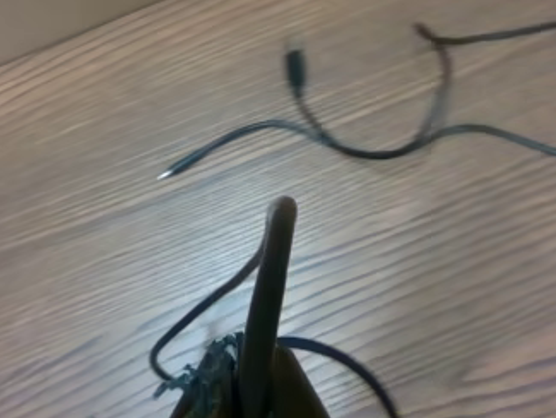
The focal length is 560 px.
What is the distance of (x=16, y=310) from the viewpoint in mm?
440

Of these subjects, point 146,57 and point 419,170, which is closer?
point 419,170

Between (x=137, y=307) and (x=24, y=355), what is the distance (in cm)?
9.6

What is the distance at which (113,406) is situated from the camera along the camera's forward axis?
1.381 ft

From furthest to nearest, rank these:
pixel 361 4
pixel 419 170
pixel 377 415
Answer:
1. pixel 361 4
2. pixel 419 170
3. pixel 377 415

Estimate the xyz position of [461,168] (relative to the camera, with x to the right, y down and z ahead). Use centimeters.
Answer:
(14.2, -3.2, 43.5)

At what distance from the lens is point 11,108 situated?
47.3 cm

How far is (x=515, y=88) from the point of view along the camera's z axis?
444mm

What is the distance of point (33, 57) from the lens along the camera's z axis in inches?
18.97

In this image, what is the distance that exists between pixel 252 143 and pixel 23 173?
0.644ft

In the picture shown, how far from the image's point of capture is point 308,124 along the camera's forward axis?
0.45 meters

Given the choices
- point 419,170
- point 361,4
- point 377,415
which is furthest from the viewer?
point 361,4

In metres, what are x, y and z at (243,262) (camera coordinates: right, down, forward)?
(-0.027, 0.041, 0.434)

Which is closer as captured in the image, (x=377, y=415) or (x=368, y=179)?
(x=377, y=415)

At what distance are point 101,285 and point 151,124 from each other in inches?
5.39

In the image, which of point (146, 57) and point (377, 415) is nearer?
point (377, 415)

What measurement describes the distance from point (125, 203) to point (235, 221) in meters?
0.09

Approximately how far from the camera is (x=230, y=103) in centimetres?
46.0

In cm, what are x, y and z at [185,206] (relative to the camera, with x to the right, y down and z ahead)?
(-7.4, -0.3, 44.6)

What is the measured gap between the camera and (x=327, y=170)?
17.45 inches

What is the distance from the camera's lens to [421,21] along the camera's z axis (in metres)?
0.46

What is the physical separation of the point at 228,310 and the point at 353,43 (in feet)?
0.79

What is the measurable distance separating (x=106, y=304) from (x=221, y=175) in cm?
13.5
